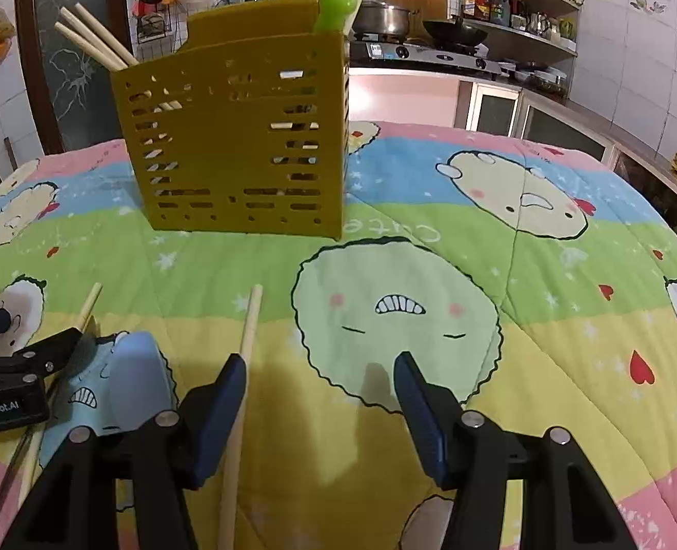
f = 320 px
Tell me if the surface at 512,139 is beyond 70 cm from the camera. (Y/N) N.
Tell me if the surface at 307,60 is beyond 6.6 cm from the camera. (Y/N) Y.
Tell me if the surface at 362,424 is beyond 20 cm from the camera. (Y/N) N.
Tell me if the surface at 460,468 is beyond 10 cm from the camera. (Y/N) N.
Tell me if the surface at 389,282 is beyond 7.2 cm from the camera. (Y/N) Y.
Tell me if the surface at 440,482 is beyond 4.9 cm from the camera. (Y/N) Y.
